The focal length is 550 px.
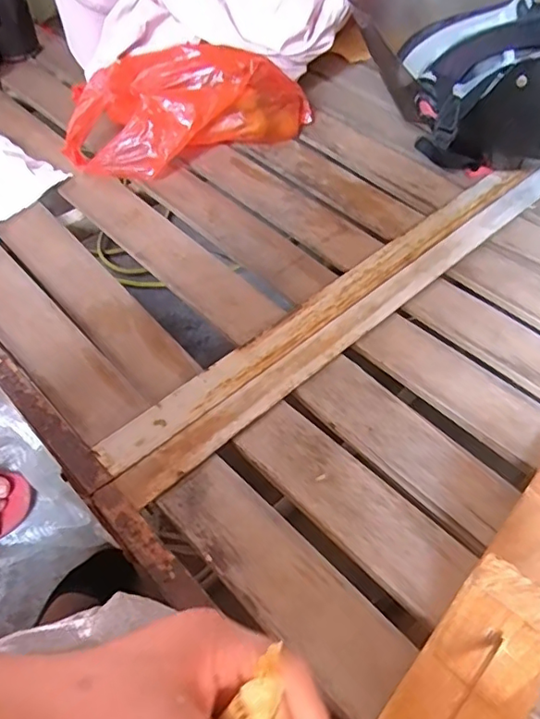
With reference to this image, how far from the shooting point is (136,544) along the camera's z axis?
0.378 m

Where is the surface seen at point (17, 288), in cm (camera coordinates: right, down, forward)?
(-23.8, -6.7, 51.7)

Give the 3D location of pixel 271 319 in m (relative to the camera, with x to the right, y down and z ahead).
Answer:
(0.001, -0.038, 0.513)

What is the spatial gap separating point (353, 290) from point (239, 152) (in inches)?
10.86

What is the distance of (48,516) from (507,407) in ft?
1.875

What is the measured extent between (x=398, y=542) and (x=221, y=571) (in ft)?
0.399

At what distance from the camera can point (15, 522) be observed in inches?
27.89

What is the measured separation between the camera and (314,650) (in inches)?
13.07

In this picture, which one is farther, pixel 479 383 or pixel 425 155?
pixel 425 155

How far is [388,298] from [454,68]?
1.219 feet

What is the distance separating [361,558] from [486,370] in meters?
0.208

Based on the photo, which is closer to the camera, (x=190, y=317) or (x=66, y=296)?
(x=66, y=296)

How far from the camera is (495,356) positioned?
0.486 meters

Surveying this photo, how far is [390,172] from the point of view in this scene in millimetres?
667

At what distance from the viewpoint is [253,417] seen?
1.456 ft

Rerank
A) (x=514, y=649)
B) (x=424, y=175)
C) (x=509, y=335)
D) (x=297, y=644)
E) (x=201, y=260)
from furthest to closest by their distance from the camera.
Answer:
1. (x=424, y=175)
2. (x=201, y=260)
3. (x=509, y=335)
4. (x=297, y=644)
5. (x=514, y=649)

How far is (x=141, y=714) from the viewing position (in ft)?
0.628

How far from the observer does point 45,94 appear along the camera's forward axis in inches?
30.89

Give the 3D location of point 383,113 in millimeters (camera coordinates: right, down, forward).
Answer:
(153, -332, 739)

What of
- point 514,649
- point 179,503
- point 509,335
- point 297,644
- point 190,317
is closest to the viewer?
point 514,649

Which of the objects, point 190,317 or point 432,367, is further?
point 190,317

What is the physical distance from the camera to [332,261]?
0.565 meters

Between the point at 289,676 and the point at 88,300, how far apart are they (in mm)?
397
